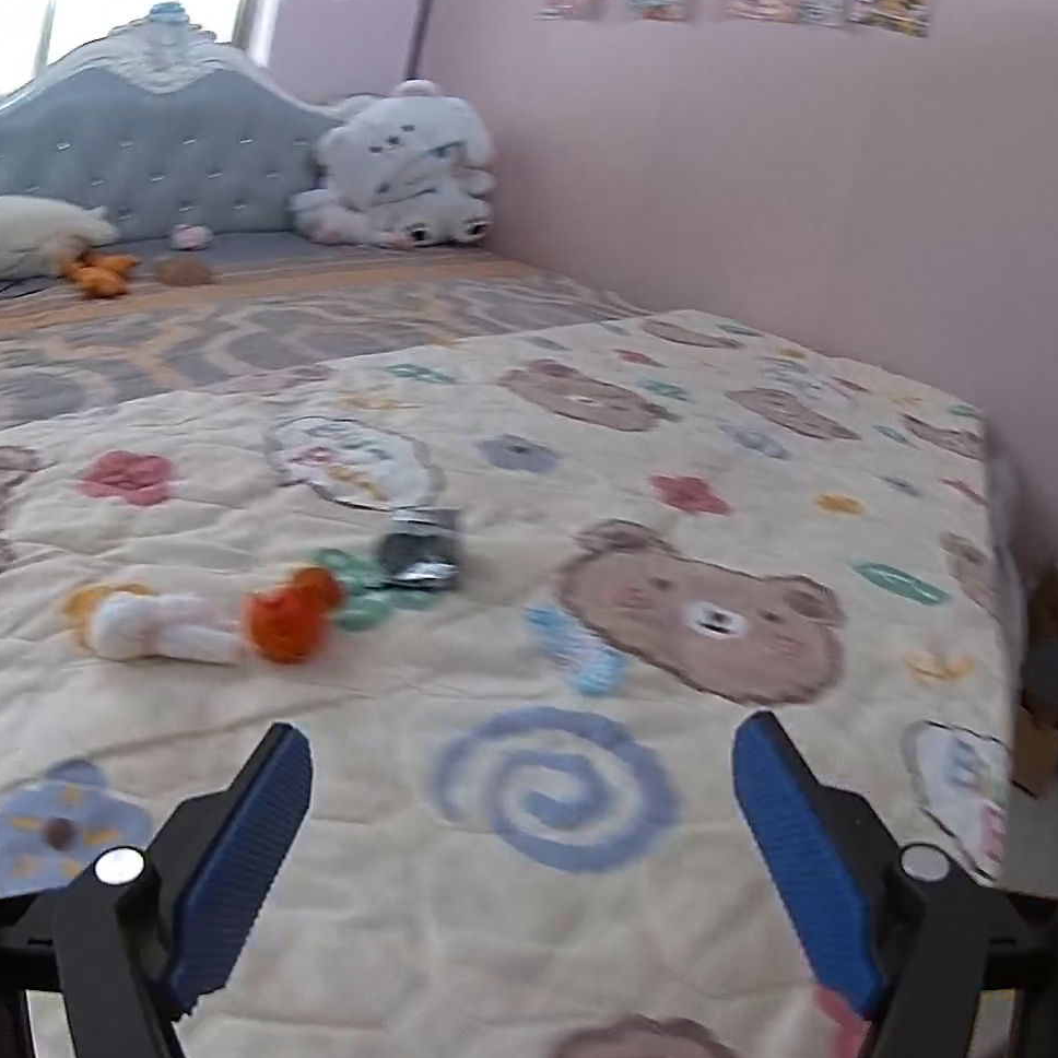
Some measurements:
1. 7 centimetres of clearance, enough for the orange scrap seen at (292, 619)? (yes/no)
yes
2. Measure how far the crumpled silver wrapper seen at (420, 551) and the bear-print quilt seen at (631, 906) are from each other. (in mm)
I get 269 millimetres.
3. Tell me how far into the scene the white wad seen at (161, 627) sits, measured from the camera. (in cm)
Maybe 32.1 centimetres.
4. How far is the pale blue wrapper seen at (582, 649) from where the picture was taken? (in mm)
Roughly 422 millimetres.
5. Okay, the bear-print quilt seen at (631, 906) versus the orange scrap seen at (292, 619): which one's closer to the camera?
Looks like the bear-print quilt.
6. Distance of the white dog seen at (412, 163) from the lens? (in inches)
Around 74.1 inches.
